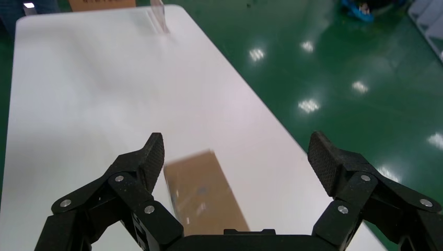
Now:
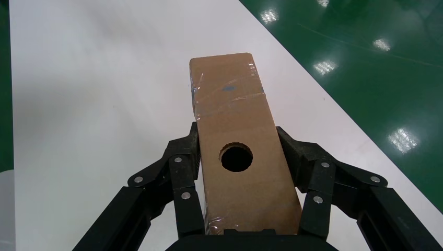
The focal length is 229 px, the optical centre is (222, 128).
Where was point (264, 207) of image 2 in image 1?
out of view
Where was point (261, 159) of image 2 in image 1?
out of view
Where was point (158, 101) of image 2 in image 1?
hidden
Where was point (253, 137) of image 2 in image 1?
hidden
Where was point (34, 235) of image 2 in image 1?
out of view
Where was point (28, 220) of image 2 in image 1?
out of view
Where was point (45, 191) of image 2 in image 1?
out of view
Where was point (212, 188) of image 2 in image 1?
out of view
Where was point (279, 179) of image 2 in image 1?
out of view
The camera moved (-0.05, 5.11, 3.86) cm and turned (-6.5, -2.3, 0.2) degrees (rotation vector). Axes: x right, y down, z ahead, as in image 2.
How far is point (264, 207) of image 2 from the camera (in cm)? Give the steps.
In image 1: out of view, so can't triangulate
Depth by eye ≈ 12.2 cm
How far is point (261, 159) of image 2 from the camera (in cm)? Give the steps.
In image 1: out of view, so can't triangulate
Depth by eye ≈ 13.6 cm
